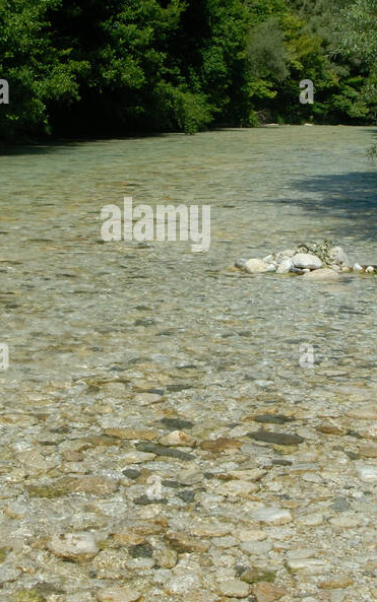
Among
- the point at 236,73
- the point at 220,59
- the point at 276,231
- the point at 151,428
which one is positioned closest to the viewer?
the point at 151,428

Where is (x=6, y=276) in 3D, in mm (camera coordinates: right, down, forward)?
(-1864, -252, 9798)

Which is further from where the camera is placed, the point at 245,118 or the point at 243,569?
the point at 245,118

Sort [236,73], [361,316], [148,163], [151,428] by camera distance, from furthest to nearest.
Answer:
[236,73], [148,163], [361,316], [151,428]

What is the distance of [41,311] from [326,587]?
16.5 feet

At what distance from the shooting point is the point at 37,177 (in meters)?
23.0

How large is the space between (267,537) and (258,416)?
61.9 inches

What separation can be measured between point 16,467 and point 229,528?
120 cm

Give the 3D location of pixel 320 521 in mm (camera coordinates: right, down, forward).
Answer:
(564, 942, 4174)

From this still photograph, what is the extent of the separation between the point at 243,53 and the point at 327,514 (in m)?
57.3

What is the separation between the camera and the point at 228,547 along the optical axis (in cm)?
393

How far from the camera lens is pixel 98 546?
3924 mm

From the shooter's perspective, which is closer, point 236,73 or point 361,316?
point 361,316

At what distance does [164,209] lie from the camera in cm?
1624

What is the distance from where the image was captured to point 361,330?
7.73m

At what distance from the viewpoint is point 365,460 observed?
486 centimetres

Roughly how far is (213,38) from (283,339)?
46.1 metres

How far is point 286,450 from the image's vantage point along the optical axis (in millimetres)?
5015

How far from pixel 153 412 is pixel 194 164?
22.0 metres

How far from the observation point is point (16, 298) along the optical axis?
873cm

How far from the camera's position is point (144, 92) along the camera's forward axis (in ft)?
143

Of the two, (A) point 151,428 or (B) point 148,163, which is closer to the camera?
(A) point 151,428

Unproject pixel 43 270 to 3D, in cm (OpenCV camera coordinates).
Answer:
(-155, -33, 1023)
